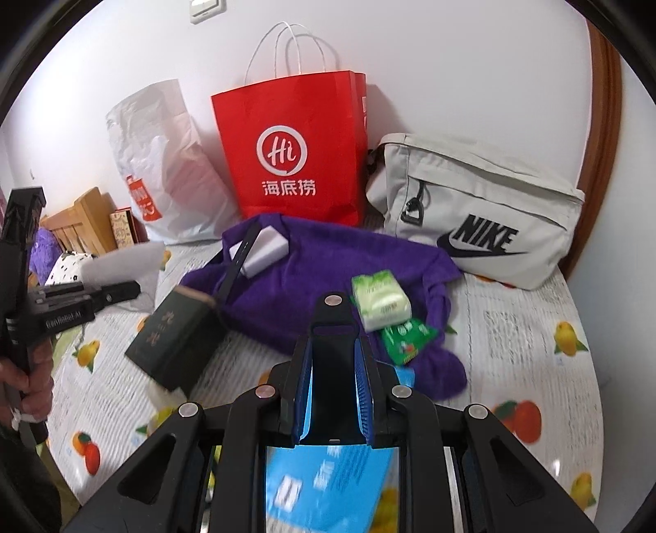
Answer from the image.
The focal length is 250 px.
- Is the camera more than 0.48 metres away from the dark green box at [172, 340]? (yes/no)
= no
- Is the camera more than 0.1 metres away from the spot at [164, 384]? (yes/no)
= yes
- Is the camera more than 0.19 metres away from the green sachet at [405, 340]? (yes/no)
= yes
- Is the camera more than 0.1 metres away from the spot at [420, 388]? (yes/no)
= yes
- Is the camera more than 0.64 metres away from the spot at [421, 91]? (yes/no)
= no
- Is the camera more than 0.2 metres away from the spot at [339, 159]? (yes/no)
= yes
